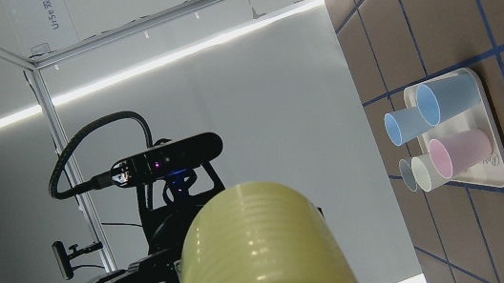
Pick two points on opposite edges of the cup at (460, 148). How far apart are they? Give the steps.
Real size ≈ 6.4 cm
Edge pixels: (457, 134), (465, 168)
Size in pixels = √((465 − 457)² + (168 − 134)²) = 35 px
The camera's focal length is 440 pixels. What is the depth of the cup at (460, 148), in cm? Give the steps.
Depth = focal length × real size ÷ size in pixels = 440 × 6.4 ÷ 35 = 80.5 cm
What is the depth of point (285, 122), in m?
2.590
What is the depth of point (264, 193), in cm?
17.5
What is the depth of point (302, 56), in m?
2.557
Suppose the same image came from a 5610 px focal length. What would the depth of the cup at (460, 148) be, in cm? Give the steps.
Depth = focal length × real size ÷ size in pixels = 5610 × 6.4 ÷ 35 = 1025.8 cm
